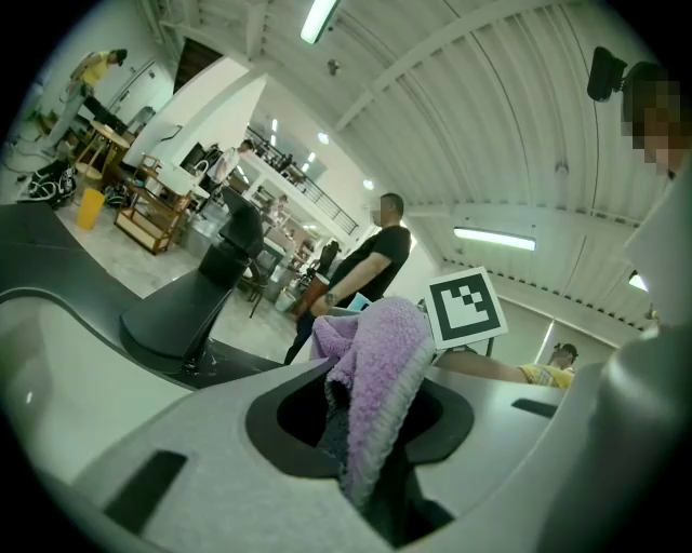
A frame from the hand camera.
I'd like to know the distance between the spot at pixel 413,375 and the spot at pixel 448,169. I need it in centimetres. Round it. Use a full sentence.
The segment joining the spot at pixel 413,375 and the spot at pixel 448,169 has a length of 262 centimeters.
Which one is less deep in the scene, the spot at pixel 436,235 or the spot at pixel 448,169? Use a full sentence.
Comparing how far the spot at pixel 436,235 and the spot at pixel 448,169 are from the camera, the nearer is the spot at pixel 448,169.
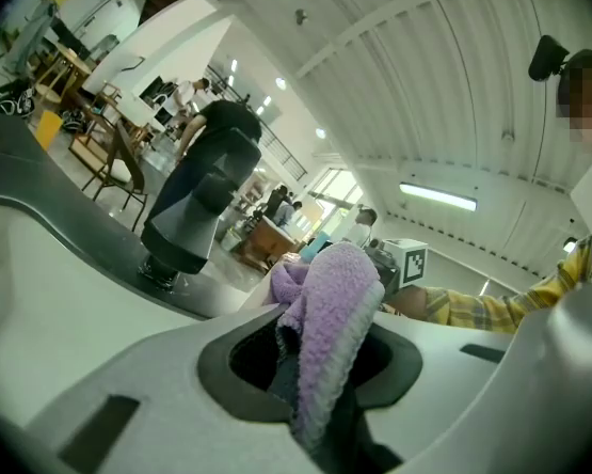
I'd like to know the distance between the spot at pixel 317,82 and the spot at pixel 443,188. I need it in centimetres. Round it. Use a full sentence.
The segment joining the spot at pixel 317,82 and the spot at pixel 443,188 has a length of 270 centimeters.
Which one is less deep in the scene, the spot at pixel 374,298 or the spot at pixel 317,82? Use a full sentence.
Comparing how far the spot at pixel 374,298 and the spot at pixel 317,82 are from the camera, the nearer is the spot at pixel 374,298.
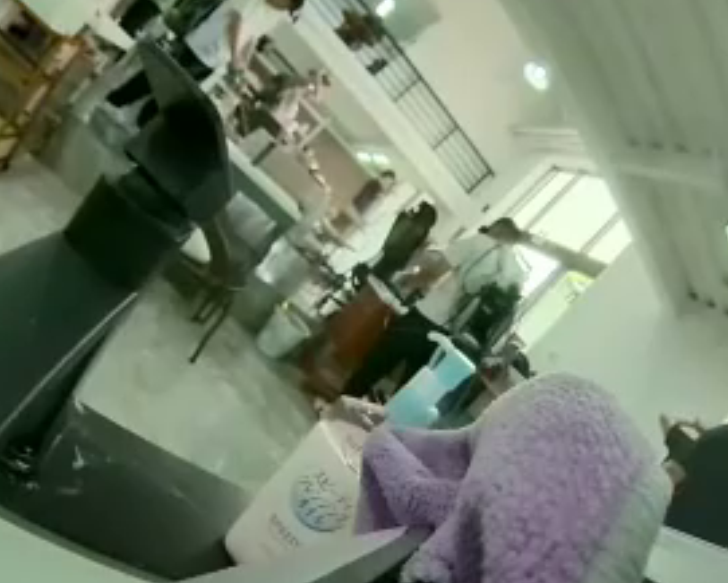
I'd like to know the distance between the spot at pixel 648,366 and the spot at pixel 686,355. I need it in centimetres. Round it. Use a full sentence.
The segment joining the spot at pixel 648,366 and the spot at pixel 686,355 has a length of 40 centimeters.
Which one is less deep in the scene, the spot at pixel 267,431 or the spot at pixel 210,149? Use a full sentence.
Comparing how far the spot at pixel 267,431 and the spot at pixel 210,149 are from the camera, the nearer is the spot at pixel 210,149.
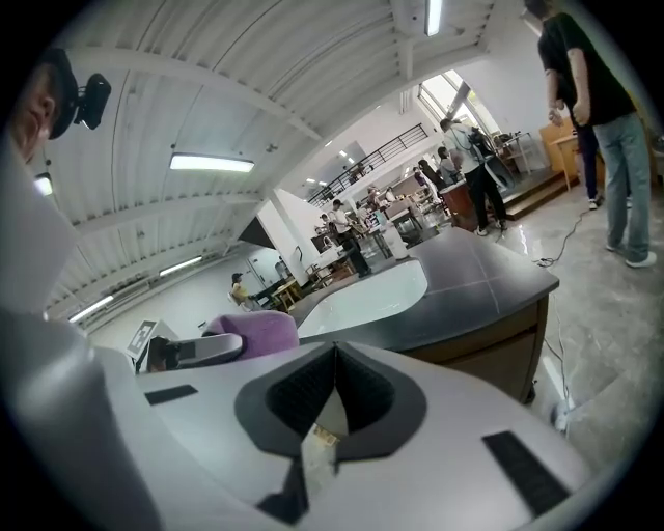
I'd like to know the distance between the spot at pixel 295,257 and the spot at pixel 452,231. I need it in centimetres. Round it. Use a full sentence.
The segment joining the spot at pixel 295,257 and the spot at pixel 452,231 has a length of 405 centimeters.
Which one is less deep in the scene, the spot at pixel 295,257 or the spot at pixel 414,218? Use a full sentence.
Comparing how far the spot at pixel 295,257 and the spot at pixel 414,218 are from the camera, the nearer is the spot at pixel 414,218.
